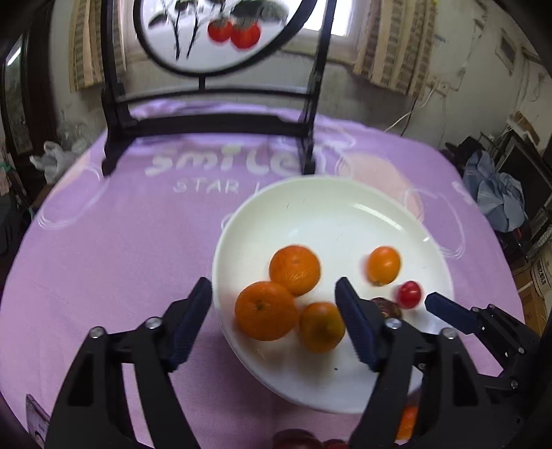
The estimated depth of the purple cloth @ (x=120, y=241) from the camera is 20.0 centimeters.
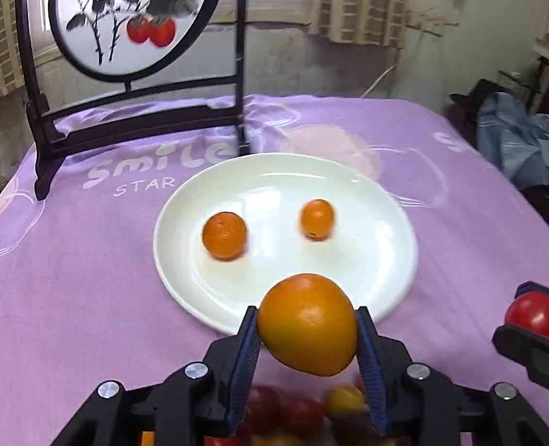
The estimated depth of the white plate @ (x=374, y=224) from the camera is 32.4 centimeters.
